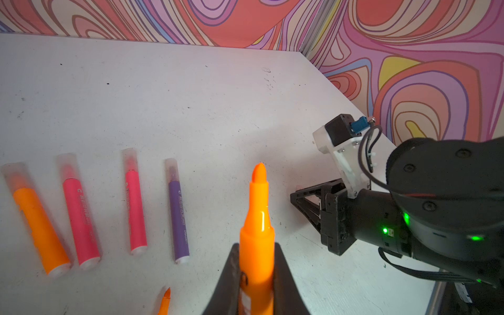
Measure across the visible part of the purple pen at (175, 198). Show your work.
Actual span ~ 13.7 cm
Edge pixels: (171, 158), (182, 263)
Span in pixels = sqrt((182 - 171)**2 + (263 - 158)**2) = 106 px
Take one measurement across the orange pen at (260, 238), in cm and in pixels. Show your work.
Actual span ~ 1.4 cm
Edge pixels: (239, 238), (274, 239)
Span in pixels = sqrt((274 - 239)**2 + (239 - 238)**2) = 35 px
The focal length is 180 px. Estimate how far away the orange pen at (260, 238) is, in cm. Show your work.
Distance from the camera = focal length * actual span / span in pixels = 180 * 1.4 / 35 = 7.2 cm
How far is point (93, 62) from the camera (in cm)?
33.2
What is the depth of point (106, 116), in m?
0.279
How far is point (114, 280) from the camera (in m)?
0.179
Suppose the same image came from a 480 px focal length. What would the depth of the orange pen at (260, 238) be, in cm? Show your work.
Distance from the camera = focal length * actual span / span in pixels = 480 * 1.4 / 35 = 19.2 cm
